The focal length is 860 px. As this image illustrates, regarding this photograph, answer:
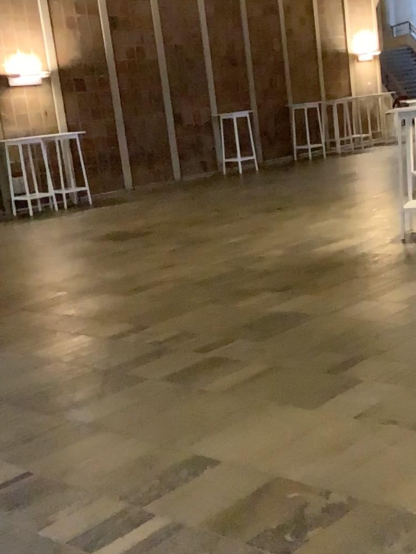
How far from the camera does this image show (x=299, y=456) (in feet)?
11.4

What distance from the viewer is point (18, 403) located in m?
4.51

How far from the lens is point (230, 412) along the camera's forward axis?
4.05m

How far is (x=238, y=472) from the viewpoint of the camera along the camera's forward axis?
3.39 m

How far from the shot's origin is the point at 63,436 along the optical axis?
4000 millimetres

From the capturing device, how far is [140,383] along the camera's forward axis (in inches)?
181

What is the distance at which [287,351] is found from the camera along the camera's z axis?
4860mm

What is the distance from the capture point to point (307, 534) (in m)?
2.85
